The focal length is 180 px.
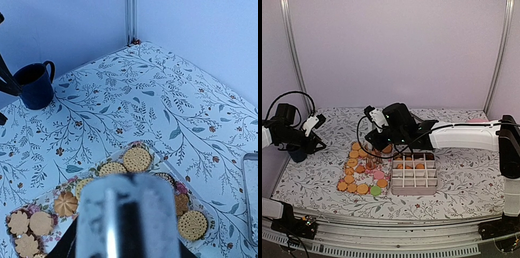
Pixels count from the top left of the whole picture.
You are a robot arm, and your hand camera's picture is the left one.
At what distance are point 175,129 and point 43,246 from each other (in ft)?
1.083

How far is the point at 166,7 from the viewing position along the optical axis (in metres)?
0.473

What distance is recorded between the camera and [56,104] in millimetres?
420

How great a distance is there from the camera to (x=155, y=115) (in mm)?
396

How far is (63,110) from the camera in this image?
408mm

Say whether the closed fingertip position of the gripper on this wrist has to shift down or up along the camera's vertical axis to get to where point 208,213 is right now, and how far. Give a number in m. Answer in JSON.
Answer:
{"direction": "down", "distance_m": 0.082}

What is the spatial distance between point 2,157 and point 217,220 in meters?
0.437

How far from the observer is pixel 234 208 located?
26.6 centimetres

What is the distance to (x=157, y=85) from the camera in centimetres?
46.1

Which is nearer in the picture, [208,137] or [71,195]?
[71,195]

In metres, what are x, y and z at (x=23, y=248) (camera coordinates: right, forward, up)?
(-0.160, 0.209, -0.187)

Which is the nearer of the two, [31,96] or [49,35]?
[31,96]

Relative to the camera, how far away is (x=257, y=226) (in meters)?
0.239

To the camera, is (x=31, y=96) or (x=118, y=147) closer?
(x=118, y=147)

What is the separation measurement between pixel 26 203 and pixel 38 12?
0.466m

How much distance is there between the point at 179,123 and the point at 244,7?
0.325 m

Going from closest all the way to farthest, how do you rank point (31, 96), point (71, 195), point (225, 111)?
1. point (71, 195)
2. point (31, 96)
3. point (225, 111)

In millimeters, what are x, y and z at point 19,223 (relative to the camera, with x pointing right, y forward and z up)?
(-175, 233, -155)

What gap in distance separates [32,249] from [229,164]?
37.9 centimetres

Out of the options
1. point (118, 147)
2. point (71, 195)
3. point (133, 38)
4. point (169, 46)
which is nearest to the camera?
point (71, 195)

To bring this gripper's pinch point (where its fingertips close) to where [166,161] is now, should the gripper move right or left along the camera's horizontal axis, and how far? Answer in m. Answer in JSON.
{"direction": "right", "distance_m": 0.074}

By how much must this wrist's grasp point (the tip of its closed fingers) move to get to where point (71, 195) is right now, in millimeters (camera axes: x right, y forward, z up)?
(-90, 188, -60)

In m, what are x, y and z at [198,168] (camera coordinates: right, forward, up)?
(0.129, 0.318, -0.073)

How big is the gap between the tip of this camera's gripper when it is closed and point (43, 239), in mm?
228

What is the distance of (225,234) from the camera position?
0.792ft

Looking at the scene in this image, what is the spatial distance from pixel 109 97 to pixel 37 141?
0.641 feet

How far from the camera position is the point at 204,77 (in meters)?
0.486
